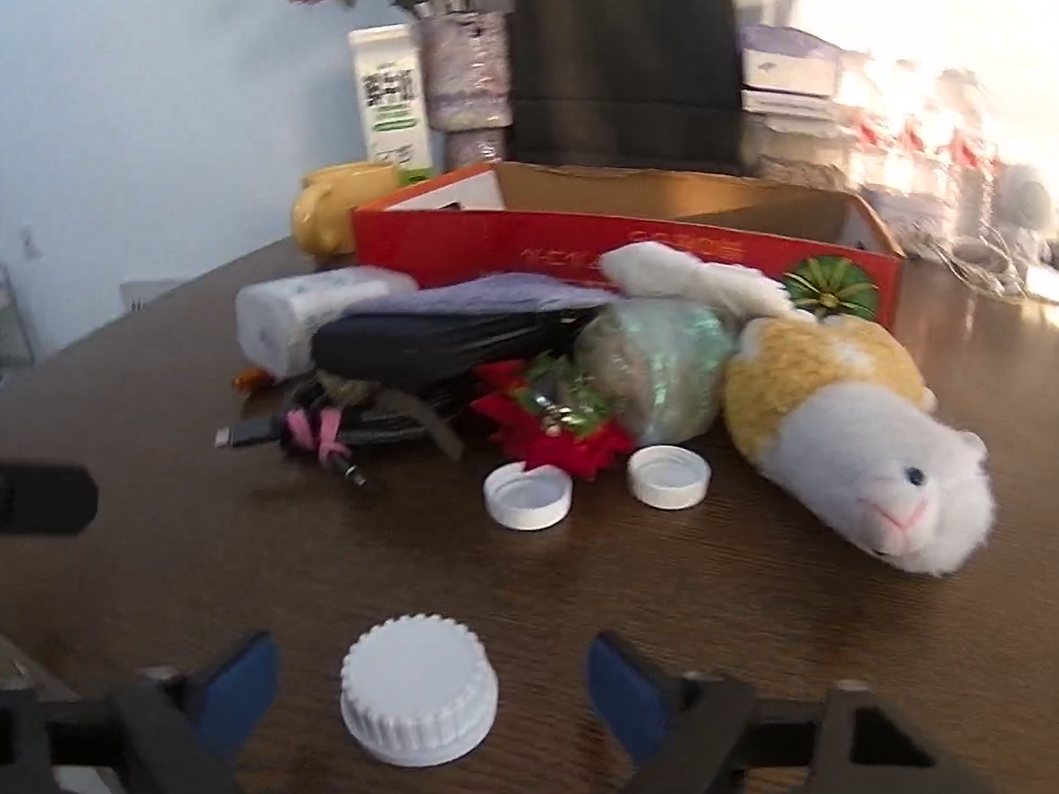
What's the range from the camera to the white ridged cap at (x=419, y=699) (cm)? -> 15.2 cm
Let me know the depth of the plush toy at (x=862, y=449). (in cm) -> 17.7 cm
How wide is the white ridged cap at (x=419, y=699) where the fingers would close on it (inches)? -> 1.6 in
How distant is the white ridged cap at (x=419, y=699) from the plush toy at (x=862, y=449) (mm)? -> 153 mm
